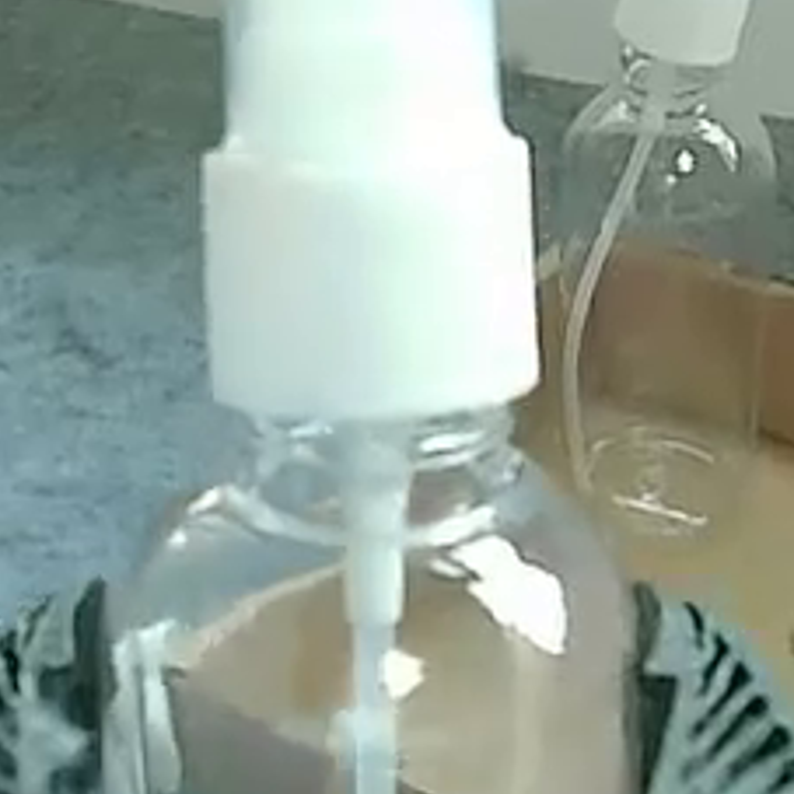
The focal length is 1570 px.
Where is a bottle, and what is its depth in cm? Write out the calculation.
Pixel: (655, 180)
Edge pixels: (561, 166), (775, 171)
Apparent size = sqrt((775 - 561)^2 + (171 - 166)^2) = 214 px
Actual size ≈ 4.1 cm
Distance from the camera = focal length * actual size / apparent size = 1570 * 4.1 / 214 = 30.1 cm
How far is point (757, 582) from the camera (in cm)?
32.2
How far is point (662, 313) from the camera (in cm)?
31.1
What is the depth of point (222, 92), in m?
0.530
